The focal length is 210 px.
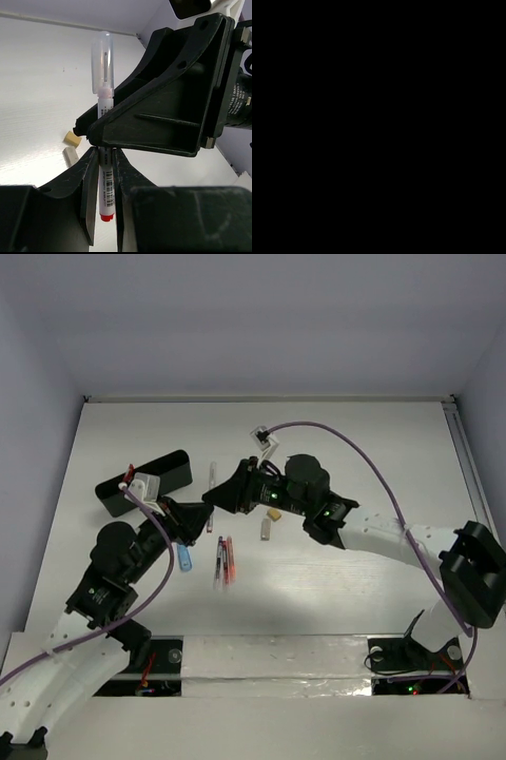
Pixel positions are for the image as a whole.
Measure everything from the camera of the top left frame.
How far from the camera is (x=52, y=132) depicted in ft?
1.376

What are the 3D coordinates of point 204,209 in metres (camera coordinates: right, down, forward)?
(0.012, 0.013, 0.032)

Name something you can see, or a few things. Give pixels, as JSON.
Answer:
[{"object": "clear-capped pen", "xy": [102, 58]}]

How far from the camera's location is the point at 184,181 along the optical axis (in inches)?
22.25

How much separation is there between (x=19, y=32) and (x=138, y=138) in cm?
54.9

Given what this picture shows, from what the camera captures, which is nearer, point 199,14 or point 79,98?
point 199,14

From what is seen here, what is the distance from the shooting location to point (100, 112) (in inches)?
5.50

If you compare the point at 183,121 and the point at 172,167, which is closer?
the point at 183,121

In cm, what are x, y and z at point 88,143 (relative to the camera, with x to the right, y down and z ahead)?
(-8.4, 3.9, 45.6)

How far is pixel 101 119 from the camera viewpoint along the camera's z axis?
135 mm

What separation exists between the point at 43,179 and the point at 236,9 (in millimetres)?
355

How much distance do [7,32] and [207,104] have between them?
1.816 feet

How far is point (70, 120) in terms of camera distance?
18.25 inches

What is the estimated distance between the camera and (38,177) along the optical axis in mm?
353

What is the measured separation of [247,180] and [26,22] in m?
0.882

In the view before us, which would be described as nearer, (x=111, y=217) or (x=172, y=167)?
(x=111, y=217)

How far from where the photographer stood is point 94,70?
13.6 cm

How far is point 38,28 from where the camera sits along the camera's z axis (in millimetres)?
584
